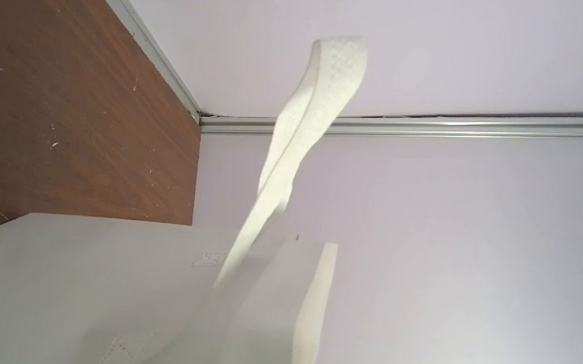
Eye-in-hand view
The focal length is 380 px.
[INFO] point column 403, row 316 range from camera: 73.5 centimeters
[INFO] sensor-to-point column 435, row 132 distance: 82.6 centimeters
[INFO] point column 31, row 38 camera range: 35.0 centimeters
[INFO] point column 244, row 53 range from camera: 65.6 centimeters
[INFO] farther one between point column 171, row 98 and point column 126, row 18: point column 171, row 98
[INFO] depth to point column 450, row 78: 69.8 centimeters
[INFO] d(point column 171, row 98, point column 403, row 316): 57.8 centimeters
